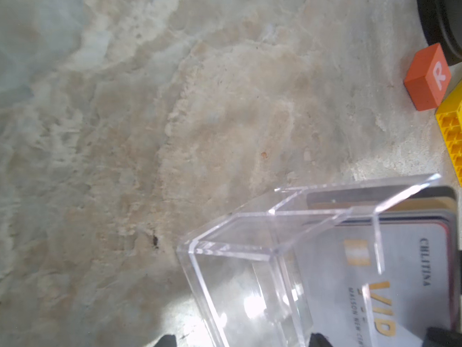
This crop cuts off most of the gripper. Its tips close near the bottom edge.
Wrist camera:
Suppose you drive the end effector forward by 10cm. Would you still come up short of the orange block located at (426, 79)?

yes

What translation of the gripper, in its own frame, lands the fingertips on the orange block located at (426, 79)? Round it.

0.14m right, 0.09m up, 0.13m forward

